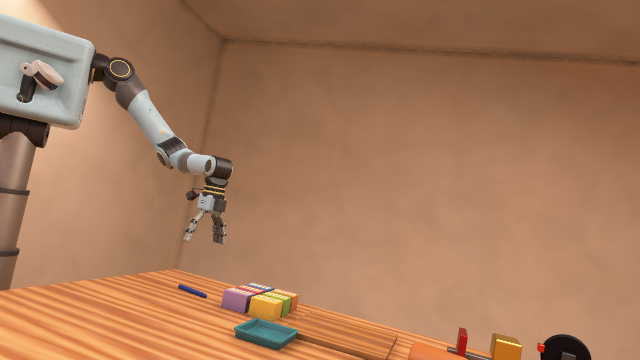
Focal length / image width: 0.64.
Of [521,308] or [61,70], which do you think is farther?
[521,308]

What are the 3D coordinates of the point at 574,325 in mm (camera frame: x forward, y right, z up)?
(3108, 1912, -1093)

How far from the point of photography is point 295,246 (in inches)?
151.03

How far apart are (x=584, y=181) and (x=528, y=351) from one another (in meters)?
1.381

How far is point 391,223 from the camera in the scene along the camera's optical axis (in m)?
3.604

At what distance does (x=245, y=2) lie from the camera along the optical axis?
345.4cm

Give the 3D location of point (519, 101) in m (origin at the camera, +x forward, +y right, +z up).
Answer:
(3.423, 1.651, 0.650)

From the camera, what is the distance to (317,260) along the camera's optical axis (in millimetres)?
3757

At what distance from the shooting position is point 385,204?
11.945 ft

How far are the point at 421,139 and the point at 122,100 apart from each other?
2.687 meters

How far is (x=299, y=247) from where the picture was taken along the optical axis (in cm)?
382.4

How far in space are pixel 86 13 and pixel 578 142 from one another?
3745mm

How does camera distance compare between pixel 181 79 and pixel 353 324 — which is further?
pixel 181 79

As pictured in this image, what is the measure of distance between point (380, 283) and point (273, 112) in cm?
191.1

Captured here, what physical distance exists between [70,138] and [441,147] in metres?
2.853

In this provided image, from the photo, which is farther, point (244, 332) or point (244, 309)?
point (244, 309)

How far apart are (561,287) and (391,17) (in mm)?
2461

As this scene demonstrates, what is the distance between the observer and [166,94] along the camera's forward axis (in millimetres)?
3673

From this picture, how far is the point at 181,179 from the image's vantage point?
4058 millimetres

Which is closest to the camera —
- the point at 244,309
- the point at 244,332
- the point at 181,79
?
the point at 244,332

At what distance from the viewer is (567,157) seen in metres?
3.266

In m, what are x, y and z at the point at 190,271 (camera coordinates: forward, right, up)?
(4.127, -1.292, -0.913)

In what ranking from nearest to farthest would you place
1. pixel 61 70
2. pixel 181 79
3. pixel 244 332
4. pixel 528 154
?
pixel 244 332 < pixel 61 70 < pixel 528 154 < pixel 181 79
